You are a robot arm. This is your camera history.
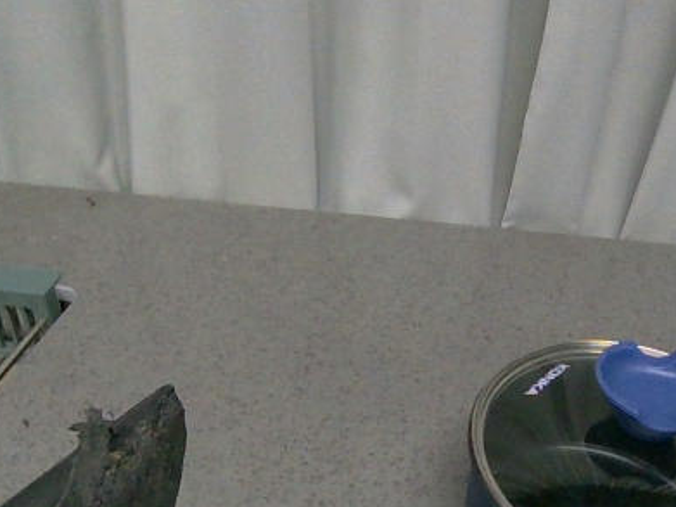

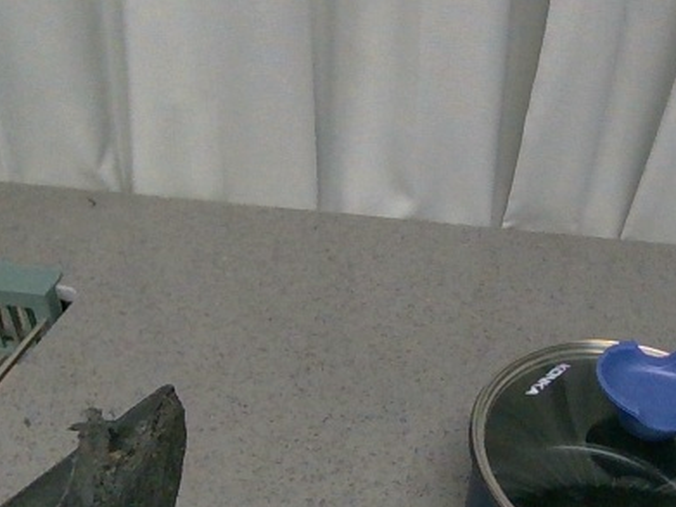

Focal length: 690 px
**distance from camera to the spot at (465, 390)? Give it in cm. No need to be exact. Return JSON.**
{"answer_cm": 51}

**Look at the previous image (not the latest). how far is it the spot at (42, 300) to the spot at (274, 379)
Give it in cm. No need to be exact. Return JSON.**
{"answer_cm": 23}

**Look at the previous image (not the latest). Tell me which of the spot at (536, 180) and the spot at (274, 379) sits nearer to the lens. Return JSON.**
{"answer": "spot at (274, 379)"}

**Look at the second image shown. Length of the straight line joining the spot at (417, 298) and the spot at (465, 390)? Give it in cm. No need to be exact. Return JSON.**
{"answer_cm": 12}

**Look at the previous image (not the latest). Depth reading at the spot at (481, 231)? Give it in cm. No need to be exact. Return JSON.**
{"answer_cm": 72}

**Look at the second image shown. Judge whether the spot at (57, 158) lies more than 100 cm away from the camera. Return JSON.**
{"answer": false}

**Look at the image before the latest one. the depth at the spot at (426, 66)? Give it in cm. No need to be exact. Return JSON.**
{"answer_cm": 64}

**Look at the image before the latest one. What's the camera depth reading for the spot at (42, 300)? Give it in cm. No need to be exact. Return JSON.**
{"answer_cm": 62}

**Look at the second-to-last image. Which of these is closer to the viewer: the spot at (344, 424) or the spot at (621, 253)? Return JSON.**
{"answer": "spot at (344, 424)"}

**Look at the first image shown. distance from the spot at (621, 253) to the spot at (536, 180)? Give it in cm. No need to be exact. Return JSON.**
{"answer_cm": 12}

